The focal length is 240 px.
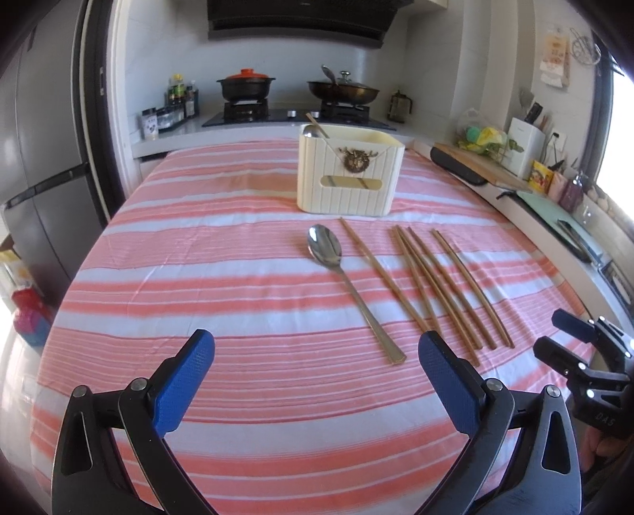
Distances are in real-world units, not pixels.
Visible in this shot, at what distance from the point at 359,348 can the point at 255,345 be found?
0.095 m

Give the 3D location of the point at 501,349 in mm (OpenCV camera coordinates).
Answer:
(217, 101, 209)

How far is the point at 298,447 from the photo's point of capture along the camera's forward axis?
141 millimetres

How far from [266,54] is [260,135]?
27.45 inches

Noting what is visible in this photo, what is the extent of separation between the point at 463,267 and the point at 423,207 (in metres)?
0.176

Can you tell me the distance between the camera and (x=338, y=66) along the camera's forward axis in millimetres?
1005

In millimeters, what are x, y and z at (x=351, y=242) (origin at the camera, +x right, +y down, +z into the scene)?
(51, -27, 336)

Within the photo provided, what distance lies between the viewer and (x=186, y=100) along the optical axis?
2.846 ft

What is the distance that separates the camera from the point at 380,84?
1096 mm

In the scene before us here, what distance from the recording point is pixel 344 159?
0.328 metres

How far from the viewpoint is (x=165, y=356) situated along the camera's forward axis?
183mm

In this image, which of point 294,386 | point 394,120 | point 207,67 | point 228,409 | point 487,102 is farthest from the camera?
point 394,120

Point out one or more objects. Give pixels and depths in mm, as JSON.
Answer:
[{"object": "cream utensil holder", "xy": [351, 178], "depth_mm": 353}, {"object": "metal spoon", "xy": [326, 247], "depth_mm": 301}, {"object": "table", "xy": [198, 258], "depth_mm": 287}]

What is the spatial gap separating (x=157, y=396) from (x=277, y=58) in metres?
1.403

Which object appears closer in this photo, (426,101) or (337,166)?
(337,166)

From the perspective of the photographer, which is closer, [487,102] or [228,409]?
[228,409]

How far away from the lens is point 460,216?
43.8 cm

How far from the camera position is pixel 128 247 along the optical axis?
0.951 feet
